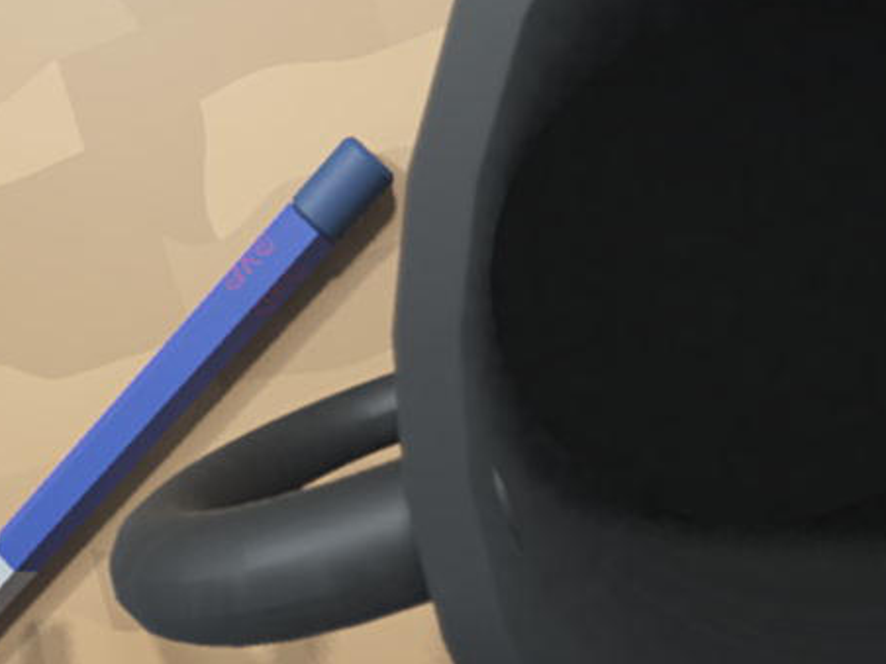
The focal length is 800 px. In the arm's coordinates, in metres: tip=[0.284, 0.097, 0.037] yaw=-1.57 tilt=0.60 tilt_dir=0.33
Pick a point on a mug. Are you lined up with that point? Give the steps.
Mug: pixel (757, 365)
Where the gripper would land if lowered straight down: (340, 531)
Error right in the image ≈ 0.066 m
Error up in the image ≈ 0.033 m
Image right, in the arm's axes = (cos(yaw), sin(yaw)) = (cos(-1.57), sin(-1.57)) = (0.001, -1.000)
Image up, in the arm's axes = (-sin(yaw), cos(yaw)) = (1.000, 0.001)
Move = error right × image right + error up × image up = 0.066 × (0.001, -1.000) + 0.033 × (1.000, 0.001) = (0.033, -0.066) m
Target = tip + move = (0.284, 0.097) + (0.033, -0.066) = (0.317, 0.031) m
Distance to move = √(0.033² + (-0.066)²) = 0.074 m
Lined up (within 0.02 m)? 0.074 ≥ 0.02, so no
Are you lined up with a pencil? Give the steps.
Pencil: pixel (189, 363)
Where the gripper would land if lowered straight down: (340, 531)
Error right in the image ≈ -0.024 m
Error up in the image ≈ 0.030 m
Image right, in the arm's axes = (cos(yaw), sin(yaw)) = (cos(-1.57), sin(-1.57)) = (0.001, -1.000)
Image up, in the arm's axes = (-sin(yaw), cos(yaw)) = (1.000, 0.001)
Move = error right × image right + error up × image up = -0.024 × (0.001, -1.000) + 0.030 × (1.000, 0.001) = (0.030, 0.024) m
Target = tip + move = (0.284, 0.097) + (0.030, 0.024) = (0.314, 0.121) m
Distance to move = √(0.030² + 0.024²) = 0.038 m
Lined up (within 0.02 m)? 0.038 ≥ 0.02, so no
